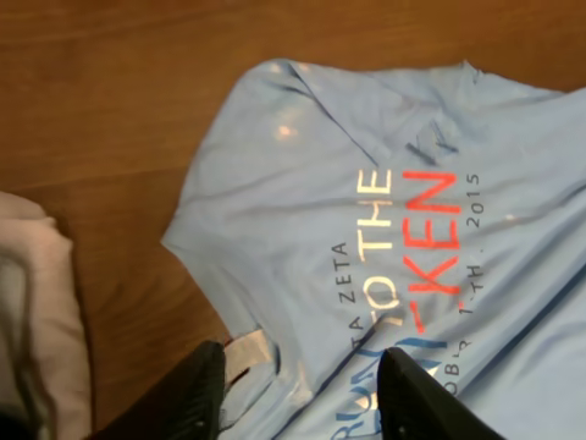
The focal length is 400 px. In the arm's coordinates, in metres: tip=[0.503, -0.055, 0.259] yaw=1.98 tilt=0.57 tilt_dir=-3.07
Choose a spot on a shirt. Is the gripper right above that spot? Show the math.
Shirt: at (523, 245)
Going straight down, the gripper lands at: (240, 280)
Gap right in the picture: about 0.290 m
Gap up in the picture: about 0.036 m
Picture right, in the arm's axes = (cos(yaw), sin(yaw)) = (cos(1.98), sin(1.98)) = (-0.398, 0.917)
Picture up, in the arm's axes = (-sin(yaw), cos(yaw)) = (-0.917, -0.398)
Move = gap right * picture right + gap up * picture up = 0.290 * (-0.398, 0.917) + 0.036 * (-0.917, -0.398) = (-0.148, 0.252) m
New position = tip + move = (0.503, -0.055) + (-0.148, 0.252) = (0.355, 0.197) m
Length of the move = sqrt((-0.148)^2 + 0.252^2) = 0.292 m
Lined up (within 0.02 m)? 0.292 >= 0.02, so no
